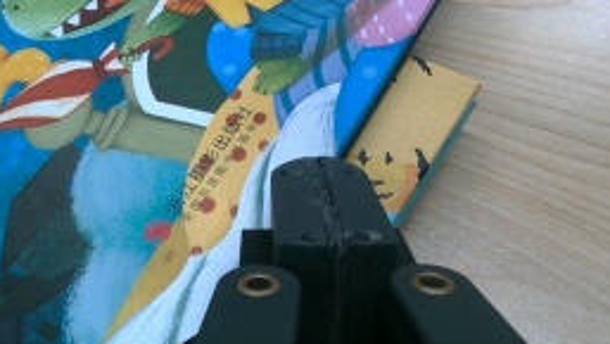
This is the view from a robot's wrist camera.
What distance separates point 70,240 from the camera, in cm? 9.3 centimetres
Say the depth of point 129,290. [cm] 8.8 centimetres
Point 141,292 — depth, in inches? 3.4 inches
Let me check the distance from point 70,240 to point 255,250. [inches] 1.5 inches
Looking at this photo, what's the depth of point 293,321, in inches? 2.4 inches
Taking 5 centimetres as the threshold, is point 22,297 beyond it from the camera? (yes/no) yes
